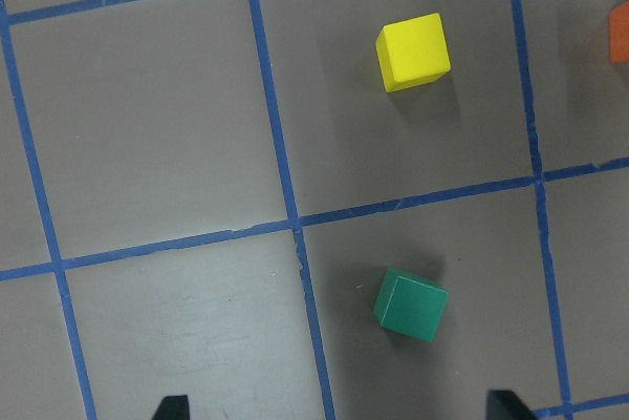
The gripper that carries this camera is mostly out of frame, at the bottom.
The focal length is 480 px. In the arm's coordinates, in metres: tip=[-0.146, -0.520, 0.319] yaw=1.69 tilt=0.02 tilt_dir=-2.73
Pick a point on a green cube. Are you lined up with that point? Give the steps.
Green cube: at (409, 308)
Going straight down, the gripper lands at: (310, 257)
Error right in the picture: about 0.086 m
Error up in the picture: about -0.038 m
Picture right, in the arm's axes = (cos(yaw), sin(yaw)) = (cos(1.69), sin(1.69)) = (-0.119, 0.993)
Picture up, in the arm's axes = (-sin(yaw), cos(yaw)) = (-0.993, -0.119)
Move = error right * picture right + error up * picture up = 0.086 * (-0.119, 0.993) + (-0.038) * (-0.993, -0.119) = (0.027, 0.090) m
Target = tip + move = (-0.146, -0.520) + (0.027, 0.090) = (-0.119, -0.430) m
Distance to move = sqrt(0.027^2 + 0.090^2) = 0.094 m
Lined up (within 0.02 m)? 0.094 >= 0.02, so no
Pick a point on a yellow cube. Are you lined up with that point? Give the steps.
Yellow cube: at (411, 45)
Going straight down, the gripper lands at: (310, 257)
Error right in the picture: about 0.085 m
Error up in the picture: about 0.190 m
Picture right, in the arm's axes = (cos(yaw), sin(yaw)) = (cos(1.69), sin(1.69)) = (-0.119, 0.993)
Picture up, in the arm's axes = (-sin(yaw), cos(yaw)) = (-0.993, -0.119)
Move = error right * picture right + error up * picture up = 0.085 * (-0.119, 0.993) + 0.190 * (-0.993, -0.119) = (-0.199, 0.062) m
Target = tip + move = (-0.146, -0.520) + (-0.199, 0.062) = (-0.345, -0.458) m
Distance to move = sqrt((-0.199)^2 + 0.062^2) = 0.208 m
Lined up (within 0.02 m)? 0.208 >= 0.02, so no
